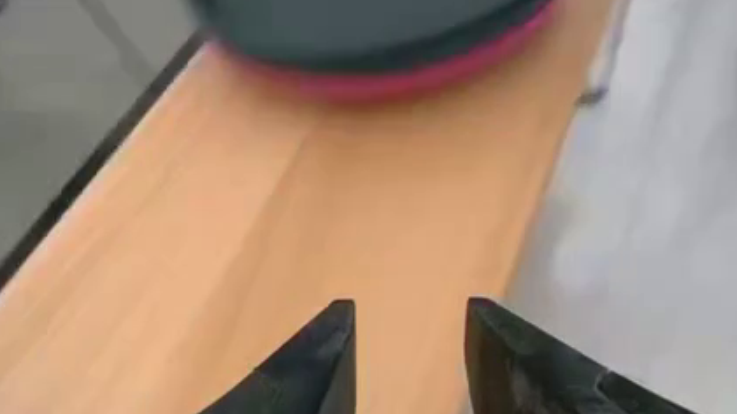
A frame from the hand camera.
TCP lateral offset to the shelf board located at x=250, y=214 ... left: 2.3 inches
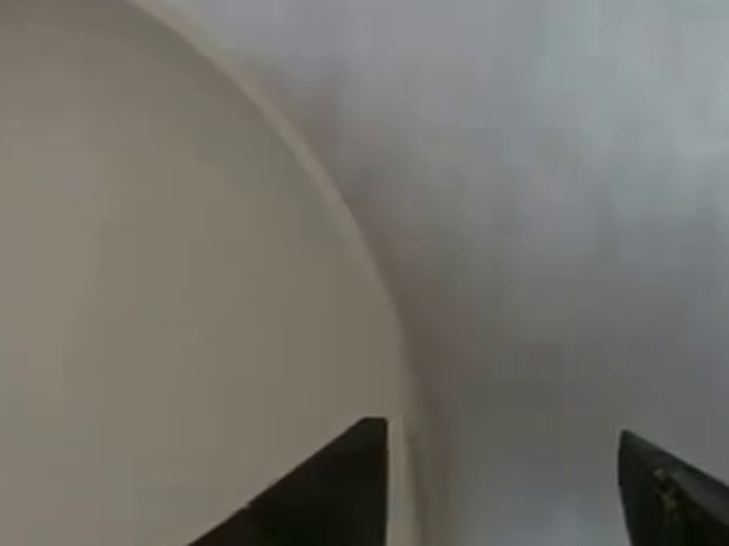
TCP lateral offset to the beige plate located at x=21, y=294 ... left: 4.5 inches
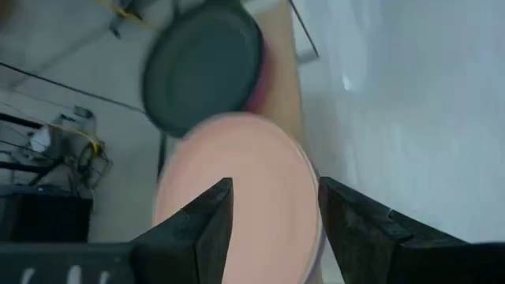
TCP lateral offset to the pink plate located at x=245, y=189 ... left: 0.9 inches
